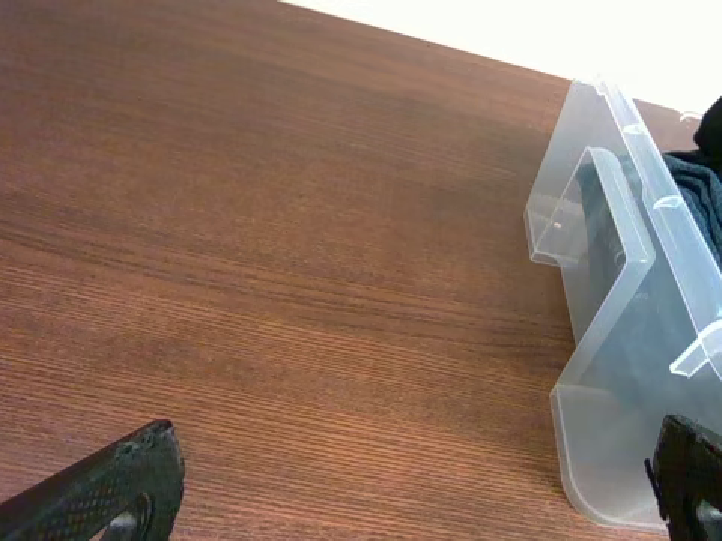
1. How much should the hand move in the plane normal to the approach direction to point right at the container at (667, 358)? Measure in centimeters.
Right by 9.0cm, then down by 3.4cm.
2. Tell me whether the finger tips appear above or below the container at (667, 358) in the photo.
Below.
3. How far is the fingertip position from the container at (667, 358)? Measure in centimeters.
12.1cm.
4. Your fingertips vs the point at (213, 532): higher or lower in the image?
Higher.
